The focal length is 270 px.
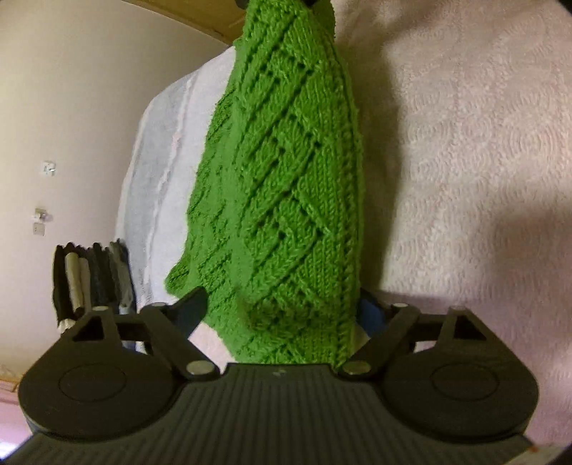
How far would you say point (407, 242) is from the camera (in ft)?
0.415

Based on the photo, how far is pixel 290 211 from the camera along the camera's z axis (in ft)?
0.417

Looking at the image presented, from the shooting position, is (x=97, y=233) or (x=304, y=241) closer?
(x=304, y=241)

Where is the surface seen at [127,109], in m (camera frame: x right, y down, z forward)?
(-0.921, -0.727, 1.192)

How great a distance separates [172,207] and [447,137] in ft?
1.227

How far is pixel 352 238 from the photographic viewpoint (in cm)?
12.2

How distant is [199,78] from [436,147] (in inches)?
17.39

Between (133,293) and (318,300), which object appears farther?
(133,293)

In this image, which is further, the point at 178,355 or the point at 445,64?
the point at 445,64

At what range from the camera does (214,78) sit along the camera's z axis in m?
0.344

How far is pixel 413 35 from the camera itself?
0.122 meters

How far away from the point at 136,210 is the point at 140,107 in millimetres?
1031

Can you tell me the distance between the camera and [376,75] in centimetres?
14.4

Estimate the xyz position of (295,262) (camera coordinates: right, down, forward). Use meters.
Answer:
(0.004, 0.013, 0.126)

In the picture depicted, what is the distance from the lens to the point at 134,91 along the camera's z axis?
1.187 m

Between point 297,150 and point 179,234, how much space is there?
27.3 cm

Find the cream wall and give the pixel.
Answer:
[72,107]

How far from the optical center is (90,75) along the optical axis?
96.8cm
